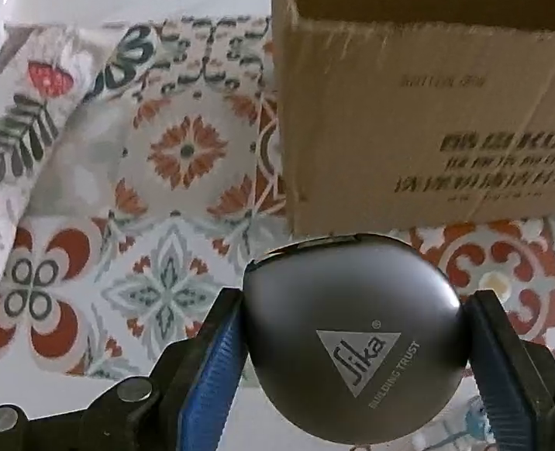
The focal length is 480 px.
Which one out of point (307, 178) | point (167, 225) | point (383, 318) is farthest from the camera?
point (167, 225)

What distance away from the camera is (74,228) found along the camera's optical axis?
0.29 metres

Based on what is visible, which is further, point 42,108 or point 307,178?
point 42,108

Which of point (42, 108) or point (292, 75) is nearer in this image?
point (292, 75)

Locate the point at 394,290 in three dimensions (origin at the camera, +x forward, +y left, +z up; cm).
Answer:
(10.5, -2.6, -1.5)

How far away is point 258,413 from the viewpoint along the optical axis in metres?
0.23

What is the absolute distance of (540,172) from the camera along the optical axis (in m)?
0.21

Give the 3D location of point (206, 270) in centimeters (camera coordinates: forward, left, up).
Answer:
(26.9, 4.1, -2.5)

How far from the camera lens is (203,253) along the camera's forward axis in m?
0.27

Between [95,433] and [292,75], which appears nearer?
[95,433]

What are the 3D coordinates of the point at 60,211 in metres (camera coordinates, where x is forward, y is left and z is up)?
(0.293, 0.144, 0.006)

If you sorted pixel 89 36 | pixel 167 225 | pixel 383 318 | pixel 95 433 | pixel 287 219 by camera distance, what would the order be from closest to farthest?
pixel 95 433, pixel 383 318, pixel 287 219, pixel 167 225, pixel 89 36

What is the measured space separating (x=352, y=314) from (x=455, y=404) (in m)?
0.16

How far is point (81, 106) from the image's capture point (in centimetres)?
33.6

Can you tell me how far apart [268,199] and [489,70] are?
165 millimetres

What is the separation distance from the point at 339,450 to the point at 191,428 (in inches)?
6.49

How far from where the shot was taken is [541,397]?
0.07 meters

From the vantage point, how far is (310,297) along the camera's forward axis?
108mm

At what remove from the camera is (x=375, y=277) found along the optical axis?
106mm

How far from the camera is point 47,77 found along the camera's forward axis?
28.8 centimetres

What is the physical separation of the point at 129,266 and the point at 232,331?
180 mm

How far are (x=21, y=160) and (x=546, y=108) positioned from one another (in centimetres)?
29.2

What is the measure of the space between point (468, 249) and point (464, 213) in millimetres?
26
